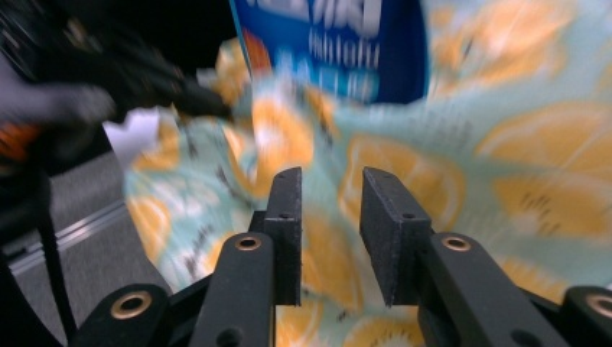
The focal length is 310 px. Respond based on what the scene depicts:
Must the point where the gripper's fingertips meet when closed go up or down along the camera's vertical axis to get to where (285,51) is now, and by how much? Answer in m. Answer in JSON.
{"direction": "up", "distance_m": 0.068}

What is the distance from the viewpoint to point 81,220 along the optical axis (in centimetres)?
113.0

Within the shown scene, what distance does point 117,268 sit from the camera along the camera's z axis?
989 millimetres

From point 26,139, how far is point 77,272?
1006mm

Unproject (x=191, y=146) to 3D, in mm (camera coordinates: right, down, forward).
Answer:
(-77, -18, 212)

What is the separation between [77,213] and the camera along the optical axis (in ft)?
3.81

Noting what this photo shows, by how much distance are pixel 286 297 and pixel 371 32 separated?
0.335 ft

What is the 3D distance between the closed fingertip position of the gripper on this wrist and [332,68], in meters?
0.06

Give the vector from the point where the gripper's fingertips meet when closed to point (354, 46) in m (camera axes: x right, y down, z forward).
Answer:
(0.012, -0.059, 0.017)

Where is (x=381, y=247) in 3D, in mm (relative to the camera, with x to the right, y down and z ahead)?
(21, 20, 85)

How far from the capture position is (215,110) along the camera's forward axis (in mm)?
247

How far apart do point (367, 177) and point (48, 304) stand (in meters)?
1.21

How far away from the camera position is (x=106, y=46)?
20.2 cm

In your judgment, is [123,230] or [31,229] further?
[123,230]

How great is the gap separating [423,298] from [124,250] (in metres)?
1.17

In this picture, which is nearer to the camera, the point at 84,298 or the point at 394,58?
the point at 394,58

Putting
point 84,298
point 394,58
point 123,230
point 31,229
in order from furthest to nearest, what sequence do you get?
point 123,230 > point 84,298 > point 31,229 > point 394,58

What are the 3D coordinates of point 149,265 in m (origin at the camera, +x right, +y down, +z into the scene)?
(-0.490, 0.289, 0.981)

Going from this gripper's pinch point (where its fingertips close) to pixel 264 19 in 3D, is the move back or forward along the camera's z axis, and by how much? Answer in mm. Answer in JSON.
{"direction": "forward", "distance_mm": 46}

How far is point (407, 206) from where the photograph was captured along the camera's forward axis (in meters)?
0.08

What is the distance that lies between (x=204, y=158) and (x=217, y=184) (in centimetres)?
2.1

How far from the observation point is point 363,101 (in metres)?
0.14

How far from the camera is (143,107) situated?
0.22m

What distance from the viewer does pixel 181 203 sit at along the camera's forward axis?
19.1 cm

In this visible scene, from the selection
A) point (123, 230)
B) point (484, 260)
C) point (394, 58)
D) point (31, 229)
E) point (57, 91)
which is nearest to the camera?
point (484, 260)

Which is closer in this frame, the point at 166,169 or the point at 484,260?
the point at 484,260

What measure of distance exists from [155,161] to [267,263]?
0.575ft
